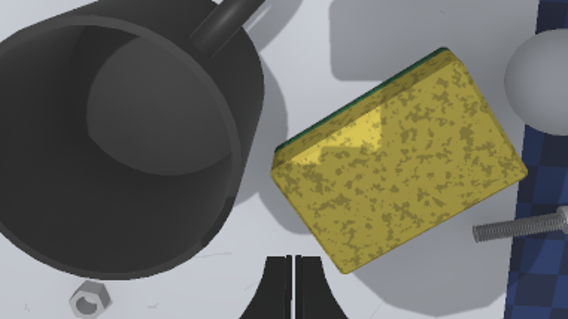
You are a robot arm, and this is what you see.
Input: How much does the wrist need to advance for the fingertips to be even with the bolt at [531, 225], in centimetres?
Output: 12.8 centimetres
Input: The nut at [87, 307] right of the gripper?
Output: no
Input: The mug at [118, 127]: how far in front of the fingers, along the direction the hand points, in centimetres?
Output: 14.0 centimetres
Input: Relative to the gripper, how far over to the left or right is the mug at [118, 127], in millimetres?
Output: 80 millimetres left
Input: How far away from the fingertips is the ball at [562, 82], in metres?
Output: 0.139 metres
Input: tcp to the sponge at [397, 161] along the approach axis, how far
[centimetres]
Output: 11.1 centimetres
